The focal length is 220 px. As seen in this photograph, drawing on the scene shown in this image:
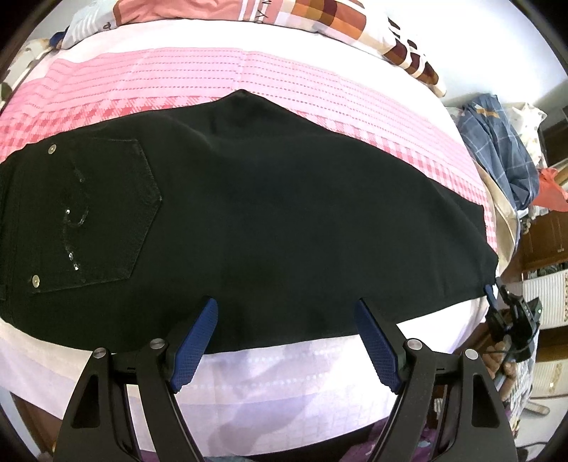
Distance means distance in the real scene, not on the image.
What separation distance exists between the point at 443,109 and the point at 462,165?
0.757 feet

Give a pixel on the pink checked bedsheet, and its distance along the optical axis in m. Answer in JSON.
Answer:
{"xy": [212, 71], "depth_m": 0.207}

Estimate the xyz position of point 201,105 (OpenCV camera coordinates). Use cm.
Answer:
(-8.1, -13.1, 17.2)

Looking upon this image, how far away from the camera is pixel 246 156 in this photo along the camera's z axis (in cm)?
17.1

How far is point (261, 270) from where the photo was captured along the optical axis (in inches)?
6.31

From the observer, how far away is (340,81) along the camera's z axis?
0.28m

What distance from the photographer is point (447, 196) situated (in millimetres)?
274

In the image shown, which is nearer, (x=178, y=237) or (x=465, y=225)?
(x=178, y=237)

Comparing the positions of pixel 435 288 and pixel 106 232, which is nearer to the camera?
pixel 106 232

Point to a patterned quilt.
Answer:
(355, 21)

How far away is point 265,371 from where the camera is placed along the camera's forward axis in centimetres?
14.6

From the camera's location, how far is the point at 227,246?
156mm

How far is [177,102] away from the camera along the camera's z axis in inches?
7.21

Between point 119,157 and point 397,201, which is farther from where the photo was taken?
point 397,201

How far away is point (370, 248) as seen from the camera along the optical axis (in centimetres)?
20.0

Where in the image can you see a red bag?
(552,192)

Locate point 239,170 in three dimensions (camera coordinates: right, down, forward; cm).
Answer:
(-3.6, -5.6, 16.6)

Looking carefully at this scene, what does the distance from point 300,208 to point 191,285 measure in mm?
105

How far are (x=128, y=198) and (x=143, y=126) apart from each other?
2.58 inches

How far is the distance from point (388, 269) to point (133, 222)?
23.1cm
